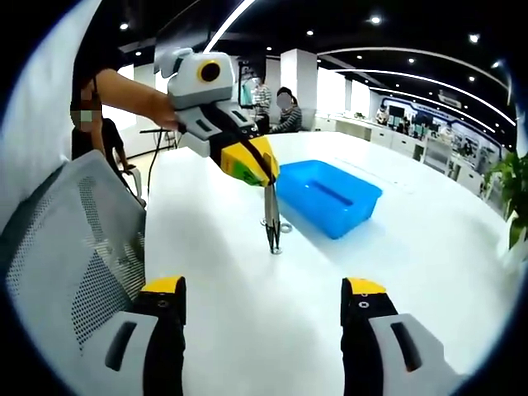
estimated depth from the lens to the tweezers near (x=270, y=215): 6.6 inches
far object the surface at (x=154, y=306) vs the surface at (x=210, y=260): the surface at (x=210, y=260)
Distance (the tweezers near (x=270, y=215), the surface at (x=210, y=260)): 3.7 inches
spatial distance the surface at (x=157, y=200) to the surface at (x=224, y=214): 6.5 inches
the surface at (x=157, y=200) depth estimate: 12.3 inches
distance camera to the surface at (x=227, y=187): 14.0 inches
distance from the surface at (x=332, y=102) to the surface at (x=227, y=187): 219.7 inches
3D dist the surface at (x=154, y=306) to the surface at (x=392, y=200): 16.8 inches
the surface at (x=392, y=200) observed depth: 12.3 inches
